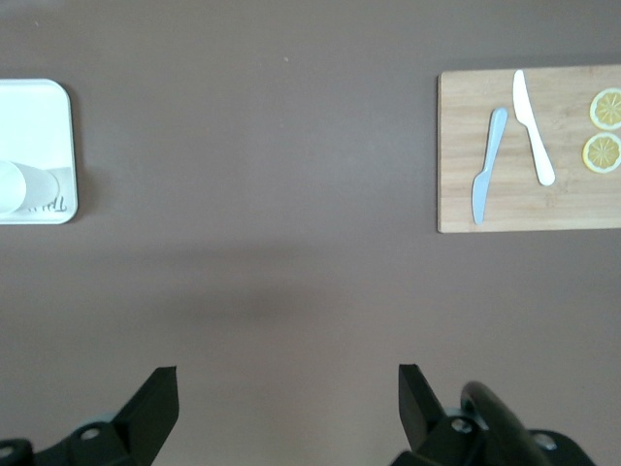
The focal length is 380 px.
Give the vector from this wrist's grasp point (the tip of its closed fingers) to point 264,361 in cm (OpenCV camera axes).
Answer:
(-6.9, 15.0, 45.6)

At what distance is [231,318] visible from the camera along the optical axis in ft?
2.01

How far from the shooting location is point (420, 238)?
23.31 inches

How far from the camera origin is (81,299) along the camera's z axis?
61.8 cm

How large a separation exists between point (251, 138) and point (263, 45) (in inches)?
5.56

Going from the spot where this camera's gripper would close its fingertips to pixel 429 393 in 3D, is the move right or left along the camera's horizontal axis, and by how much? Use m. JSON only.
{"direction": "right", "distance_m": 0.049}

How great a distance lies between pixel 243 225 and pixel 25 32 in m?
0.45

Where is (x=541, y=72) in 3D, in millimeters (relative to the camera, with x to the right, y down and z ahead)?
(343, -243, 556)

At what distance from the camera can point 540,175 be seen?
0.57 meters

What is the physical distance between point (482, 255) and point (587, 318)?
200 millimetres

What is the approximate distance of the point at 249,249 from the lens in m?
0.60

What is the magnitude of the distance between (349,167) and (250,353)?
34.3 centimetres

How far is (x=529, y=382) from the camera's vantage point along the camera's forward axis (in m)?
0.61

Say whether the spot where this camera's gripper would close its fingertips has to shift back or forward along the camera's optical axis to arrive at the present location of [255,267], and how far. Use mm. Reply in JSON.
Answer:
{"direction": "forward", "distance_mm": 440}

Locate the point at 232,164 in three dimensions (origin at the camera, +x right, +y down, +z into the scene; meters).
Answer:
(-0.126, -0.110, 0.589)

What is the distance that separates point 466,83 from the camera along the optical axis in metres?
0.56

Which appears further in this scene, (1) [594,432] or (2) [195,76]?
(1) [594,432]

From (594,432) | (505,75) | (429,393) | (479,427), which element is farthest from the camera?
(594,432)

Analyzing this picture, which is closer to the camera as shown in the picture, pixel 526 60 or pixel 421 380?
pixel 421 380

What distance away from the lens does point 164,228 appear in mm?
602

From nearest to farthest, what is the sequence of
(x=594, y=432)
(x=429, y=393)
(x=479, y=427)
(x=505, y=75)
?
(x=479, y=427), (x=429, y=393), (x=505, y=75), (x=594, y=432)

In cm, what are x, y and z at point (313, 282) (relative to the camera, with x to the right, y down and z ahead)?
(0.2, 7.6, 60.4)

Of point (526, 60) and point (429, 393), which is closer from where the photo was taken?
point (429, 393)

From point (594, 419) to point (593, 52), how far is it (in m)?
0.58

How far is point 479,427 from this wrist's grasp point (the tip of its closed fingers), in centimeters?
8.4

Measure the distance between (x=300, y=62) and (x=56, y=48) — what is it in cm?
38.0

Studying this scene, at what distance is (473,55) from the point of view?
56.2 cm
